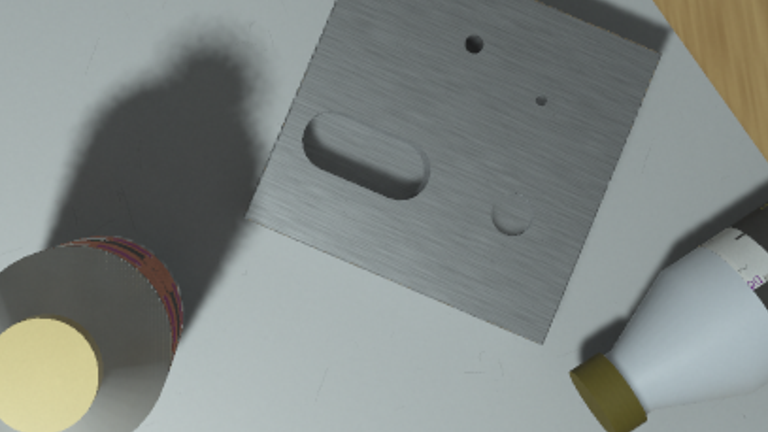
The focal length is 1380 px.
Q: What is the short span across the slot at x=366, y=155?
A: 2 cm
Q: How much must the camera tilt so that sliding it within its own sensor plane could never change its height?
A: 6°
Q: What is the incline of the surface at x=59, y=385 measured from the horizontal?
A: 0°
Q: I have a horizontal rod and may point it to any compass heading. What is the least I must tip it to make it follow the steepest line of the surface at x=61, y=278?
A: 64°
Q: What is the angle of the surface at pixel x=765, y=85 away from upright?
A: 90°
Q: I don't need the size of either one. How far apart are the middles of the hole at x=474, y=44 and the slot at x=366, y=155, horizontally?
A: 6 cm
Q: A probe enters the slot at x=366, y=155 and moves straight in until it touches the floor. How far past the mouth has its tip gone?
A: 2 cm
